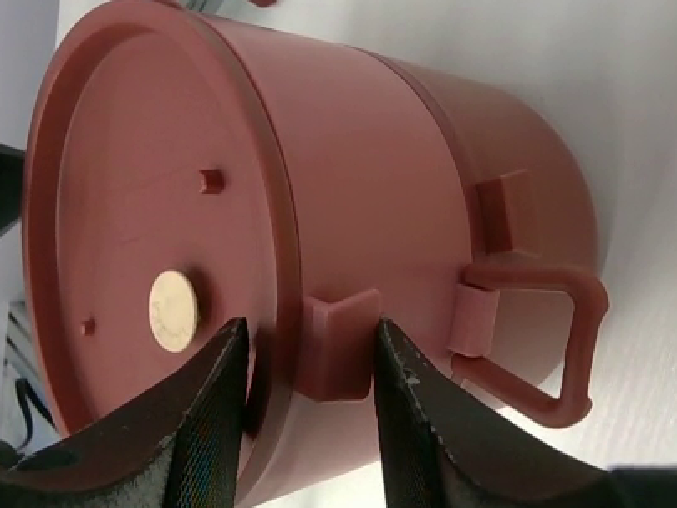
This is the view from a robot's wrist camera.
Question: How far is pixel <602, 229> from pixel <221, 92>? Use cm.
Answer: 17.0

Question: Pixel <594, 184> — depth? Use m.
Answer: 0.253

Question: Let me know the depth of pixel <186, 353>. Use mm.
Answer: 171

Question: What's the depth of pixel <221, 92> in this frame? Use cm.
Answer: 14.2

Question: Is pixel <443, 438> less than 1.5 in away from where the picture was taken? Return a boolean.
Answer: false

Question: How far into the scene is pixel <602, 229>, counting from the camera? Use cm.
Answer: 25.2

